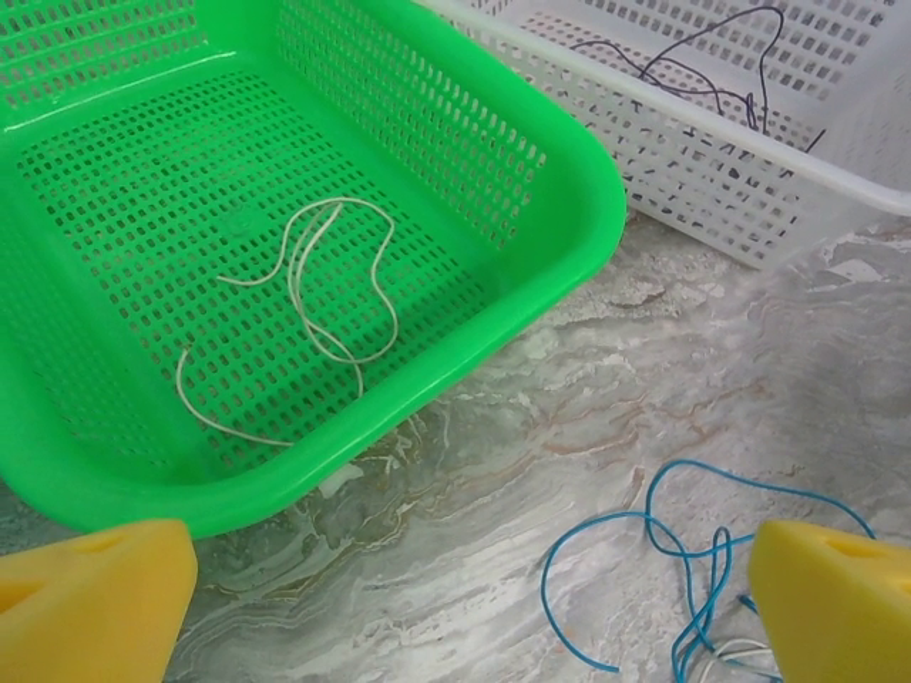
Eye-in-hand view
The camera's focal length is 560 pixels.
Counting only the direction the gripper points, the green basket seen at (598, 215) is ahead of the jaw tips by 0.175 m.
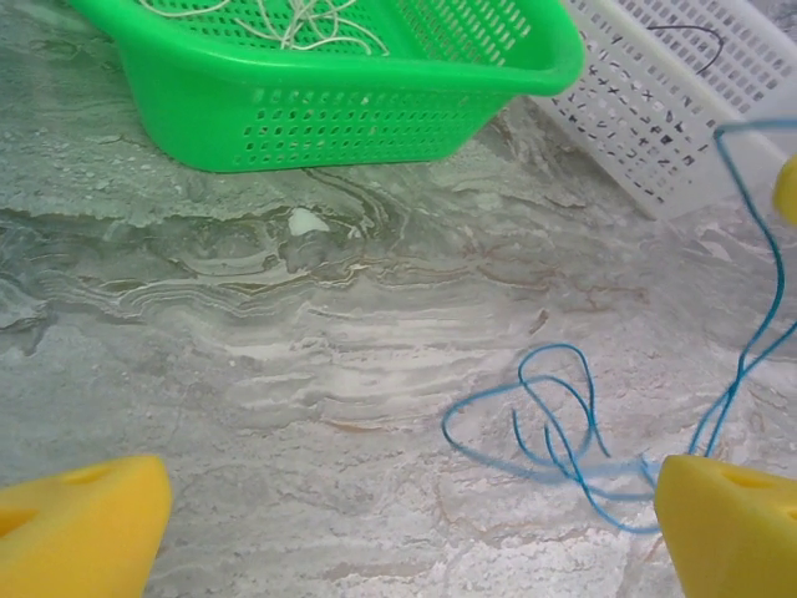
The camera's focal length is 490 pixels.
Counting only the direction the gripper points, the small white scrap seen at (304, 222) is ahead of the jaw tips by 0.185 m.
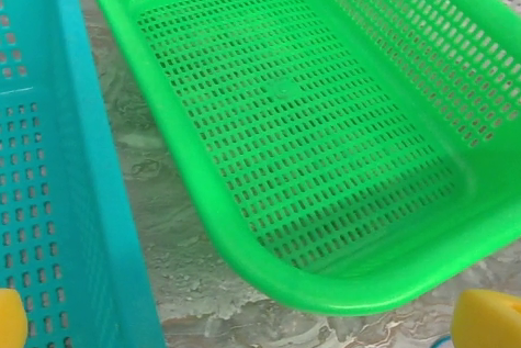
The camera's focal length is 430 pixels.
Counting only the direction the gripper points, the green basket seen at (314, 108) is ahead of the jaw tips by 0.271 m.
